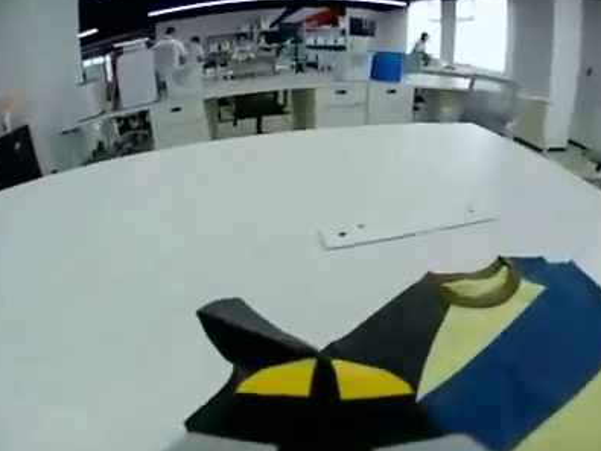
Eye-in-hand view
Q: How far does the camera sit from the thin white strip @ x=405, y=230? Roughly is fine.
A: Somewhere near 45 cm.
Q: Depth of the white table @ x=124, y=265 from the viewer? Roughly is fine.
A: Roughly 41 cm from the viewpoint.
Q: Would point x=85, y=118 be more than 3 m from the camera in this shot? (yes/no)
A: no
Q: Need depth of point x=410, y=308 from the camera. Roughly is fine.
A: Looks like 31 cm.
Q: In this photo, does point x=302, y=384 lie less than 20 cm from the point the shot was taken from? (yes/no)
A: yes
